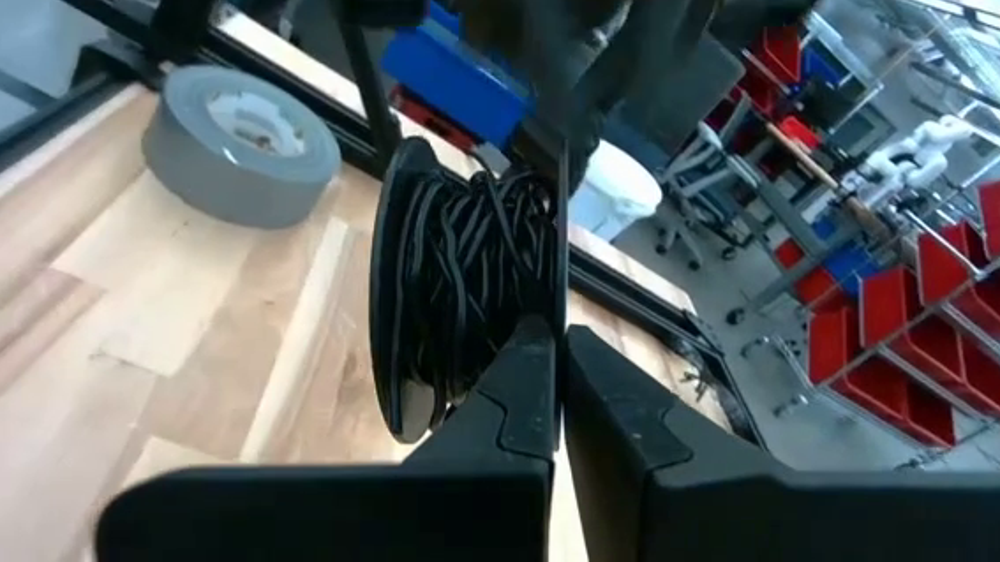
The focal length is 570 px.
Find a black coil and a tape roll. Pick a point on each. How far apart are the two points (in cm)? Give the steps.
Black coil: pixel (478, 235), depth ≈ 12.1 cm
Tape roll: pixel (240, 147), depth ≈ 40.3 cm
Difference across the image ≈ 19.4 cm
Depth difference = 40.3 - 12.1 = 28.2 cm
Straight-line distance = √(difference across the image² + depth difference²) = √(19.4² + 28.2²) = 34.2 cm
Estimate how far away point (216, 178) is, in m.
0.391
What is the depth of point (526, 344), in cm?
9.2
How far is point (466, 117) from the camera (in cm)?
199.8
